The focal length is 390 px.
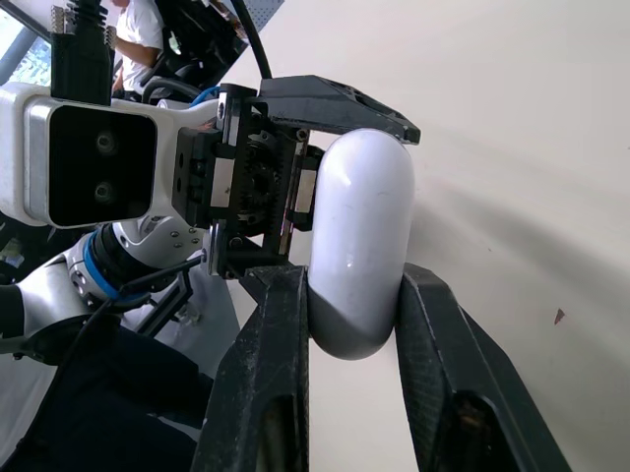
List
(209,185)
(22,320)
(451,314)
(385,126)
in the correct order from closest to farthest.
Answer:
(451,314) < (385,126) < (209,185) < (22,320)

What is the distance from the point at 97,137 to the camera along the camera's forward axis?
0.442 ft

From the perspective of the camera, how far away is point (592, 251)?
175 millimetres

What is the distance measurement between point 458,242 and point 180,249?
18.1 cm

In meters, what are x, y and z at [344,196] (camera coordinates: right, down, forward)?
(0.006, -0.008, 0.078)

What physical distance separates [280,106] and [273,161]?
3.4cm

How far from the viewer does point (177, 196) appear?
0.529ft

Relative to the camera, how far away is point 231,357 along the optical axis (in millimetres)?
65

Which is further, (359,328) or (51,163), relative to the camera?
(51,163)

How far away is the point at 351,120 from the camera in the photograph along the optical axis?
0.108 metres

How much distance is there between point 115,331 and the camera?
33.4 centimetres

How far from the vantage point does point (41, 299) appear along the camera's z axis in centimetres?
29.2

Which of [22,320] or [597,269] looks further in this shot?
[22,320]

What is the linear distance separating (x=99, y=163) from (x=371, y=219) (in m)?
0.111

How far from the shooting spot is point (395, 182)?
79 millimetres

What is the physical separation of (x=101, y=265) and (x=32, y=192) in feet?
0.518

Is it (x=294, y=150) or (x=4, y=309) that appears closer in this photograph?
(x=294, y=150)

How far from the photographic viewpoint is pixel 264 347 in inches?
2.55

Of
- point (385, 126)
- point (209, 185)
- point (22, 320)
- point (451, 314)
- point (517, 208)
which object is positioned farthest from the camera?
point (22, 320)

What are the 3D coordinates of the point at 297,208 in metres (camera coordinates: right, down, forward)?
(-0.009, -0.013, 0.171)

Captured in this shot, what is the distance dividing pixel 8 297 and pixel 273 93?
286 millimetres

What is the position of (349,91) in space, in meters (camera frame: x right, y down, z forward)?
(0.010, -0.043, 0.114)

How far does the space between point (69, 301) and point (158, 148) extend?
0.203 meters
